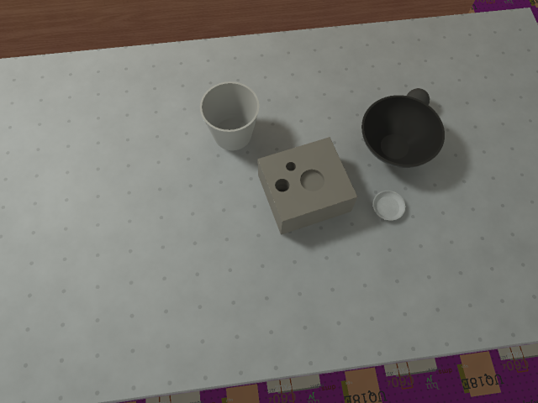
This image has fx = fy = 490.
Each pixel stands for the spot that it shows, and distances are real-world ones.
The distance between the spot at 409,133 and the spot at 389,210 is 0.142 m.
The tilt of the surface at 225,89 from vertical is 10 deg.
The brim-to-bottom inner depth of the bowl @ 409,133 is 0.053 m.
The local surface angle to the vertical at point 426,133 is 37 deg.
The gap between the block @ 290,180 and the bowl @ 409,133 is 0.049 m.
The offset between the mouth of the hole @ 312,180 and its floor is 0.008 m.
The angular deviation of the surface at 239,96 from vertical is 10 deg.
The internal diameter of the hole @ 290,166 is 0.015 m.
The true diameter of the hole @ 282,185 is 0.021 m.
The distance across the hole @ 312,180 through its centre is 0.036 m.
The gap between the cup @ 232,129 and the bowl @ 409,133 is 0.163 m.
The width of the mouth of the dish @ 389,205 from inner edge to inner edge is 0.047 m.
